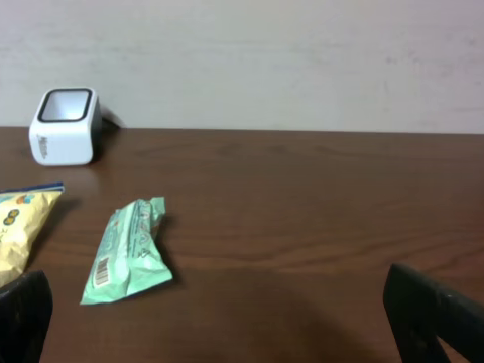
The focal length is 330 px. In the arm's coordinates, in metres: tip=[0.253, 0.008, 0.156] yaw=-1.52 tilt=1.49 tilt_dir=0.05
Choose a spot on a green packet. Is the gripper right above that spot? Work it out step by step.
Green packet: at (130, 270)
Going straight down, the gripper lands: below the image
Error right in the image ≈ -0.072 m
Error up in the image ≈ 0.139 m
Image right, in the arm's axes = (cos(yaw), sin(yaw)) = (cos(-1.52), sin(-1.52)) = (0.051, -0.999)
Image up, in the arm's axes = (-sin(yaw), cos(yaw)) = (0.999, 0.051)
Move = error right × image right + error up × image up = -0.072 × (0.051, -0.999) + 0.139 × (0.999, 0.051) = (0.135, 0.079) m
New position = tip + move = (0.253, 0.008) + (0.135, 0.079) = (0.388, 0.087) m
Distance to move = √(0.135² + 0.079²) = 0.156 m
Lined up (within 0.02 m)? 0.156 ≥ 0.02, so no
